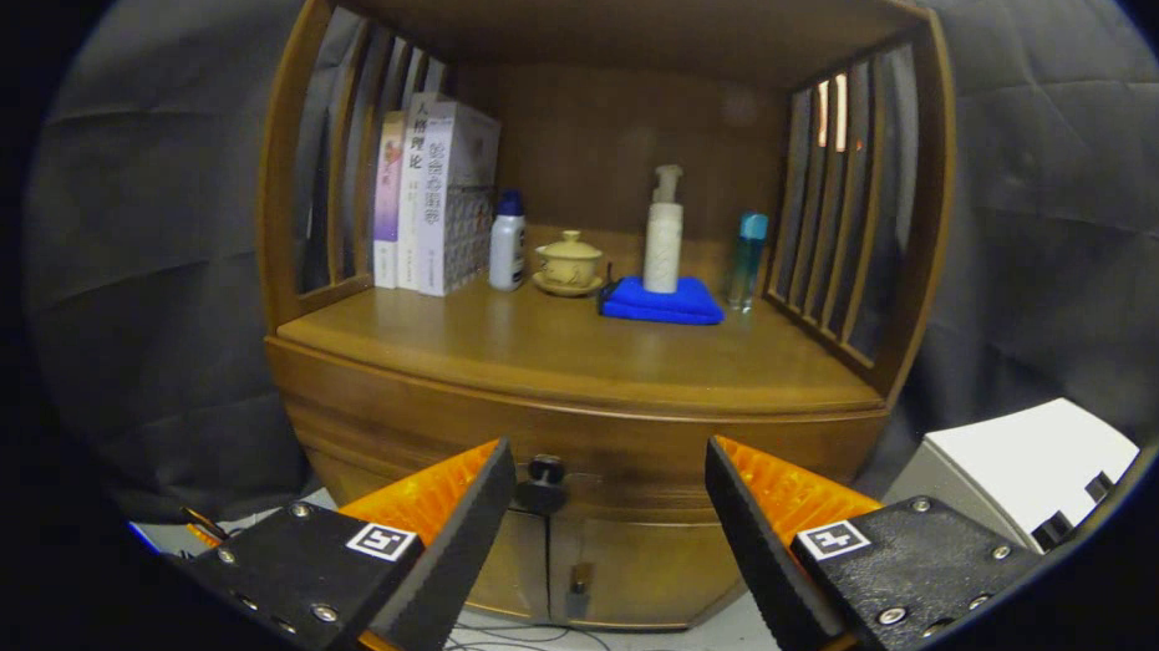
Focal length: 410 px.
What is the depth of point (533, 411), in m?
0.262
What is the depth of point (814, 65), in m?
0.387
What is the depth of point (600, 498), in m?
0.276
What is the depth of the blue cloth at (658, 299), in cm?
48.7
